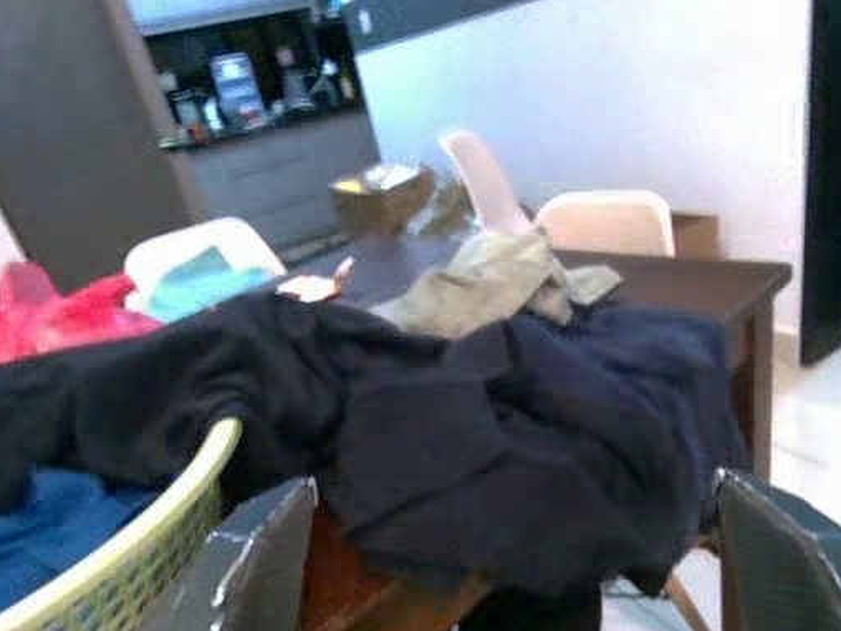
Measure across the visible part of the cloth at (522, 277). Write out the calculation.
Real size ≈ 20.5 cm
Endpoints: (404, 293), (608, 267)
Size in pixels = √((608 − 404)² + (293 − 267)²) = 206 px
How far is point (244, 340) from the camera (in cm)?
40.3
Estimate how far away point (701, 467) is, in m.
0.533
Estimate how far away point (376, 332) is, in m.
0.451
